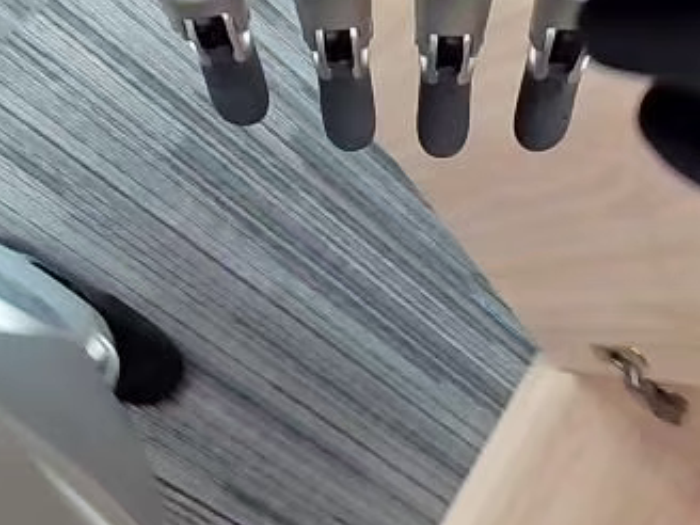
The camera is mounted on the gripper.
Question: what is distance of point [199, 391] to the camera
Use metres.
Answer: 0.592

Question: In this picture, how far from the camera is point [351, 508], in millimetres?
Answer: 635

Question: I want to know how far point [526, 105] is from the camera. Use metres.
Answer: 0.144

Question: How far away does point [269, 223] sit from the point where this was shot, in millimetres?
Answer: 622

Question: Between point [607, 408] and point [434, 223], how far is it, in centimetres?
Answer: 26.6

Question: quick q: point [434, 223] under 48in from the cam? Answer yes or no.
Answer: yes

